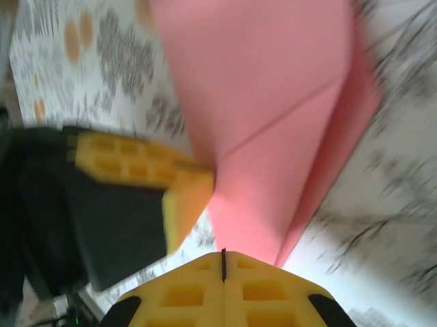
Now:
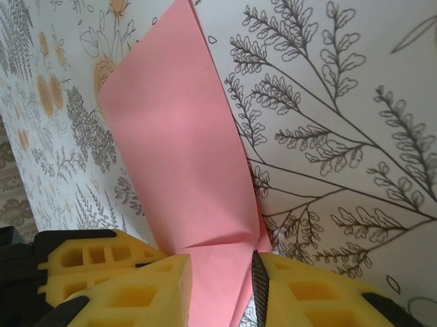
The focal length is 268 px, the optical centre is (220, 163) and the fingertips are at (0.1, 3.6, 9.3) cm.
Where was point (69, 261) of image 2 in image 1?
[98, 145]
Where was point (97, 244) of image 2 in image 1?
[130, 142]
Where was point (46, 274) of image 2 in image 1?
[76, 146]
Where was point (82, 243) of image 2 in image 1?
[113, 138]
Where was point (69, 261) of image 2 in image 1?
[99, 145]
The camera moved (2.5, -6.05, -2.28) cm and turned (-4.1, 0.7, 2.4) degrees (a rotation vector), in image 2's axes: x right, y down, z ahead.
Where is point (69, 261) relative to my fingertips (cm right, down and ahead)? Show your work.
Same point in image 1: (98, 145)
Lens distortion: small
Without the rotation = (98, 145) rotated by (4.1, -0.7, -2.4) degrees = (92, 131)
Disparity in y = 131 - 261 = -130 px
Pixels from centre = 131 - 163 = -32 px
Depth = (focal length · move down - pixels from centre · move ahead) / disparity = (268 · (-6.05) - (-32) · (-2.28)) / (-130) = (-1621.4 - 72.96) / (-130) = -1694.36 / (-130) = 13.0 cm
Right of the camera = (x - centre x) · depth / focal length = (69 - 220) · 13.0 / 268 = -7.3 cm
Down from the camera = (y - centre y) · depth / focal length = (261 - 163) · 13.0 / 268 = 4.8 cm
From the fingertips = (right, down, depth) - fingertips = (-7.3, 4.8, 13.0) - (0.1, 3.6, 9.3) = (-7.4, 1.2, 3.7) cm
Between the fingers? no
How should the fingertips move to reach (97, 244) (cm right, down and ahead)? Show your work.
Same point in image 1: (130, 142)
Lens distortion: small
Without the rotation = (130, 142) rotated by (4.1, -0.7, -2.4) degrees = (124, 126)
Disparity in y = 126 - 244 = -118 px
Pixels from centre = 126 - 163 = -37 px
Depth = (focal length · move down - pixels from centre · move ahead) / disparity = (268 · (-6.05) - (-37) · (-2.28)) / (-118) = (-1621.4 - 84.36) / (-118) = -1705.76 / (-118) = 14.5 cm
Right of the camera = (x - centre x) · depth / focal length = (97 - 220) · 14.5 / 268 = -6.7 cm
Down from the camera = (y - centre y) · depth / focal length = (244 - 163) · 14.5 / 268 = 4.4 cm
From the fingertips = (right, down, depth) - fingertips = (-6.7, 4.4, 14.5) - (0.1, 3.6, 9.3) = (-6.8, 0.8, 5.2) cm
Between the fingers? no
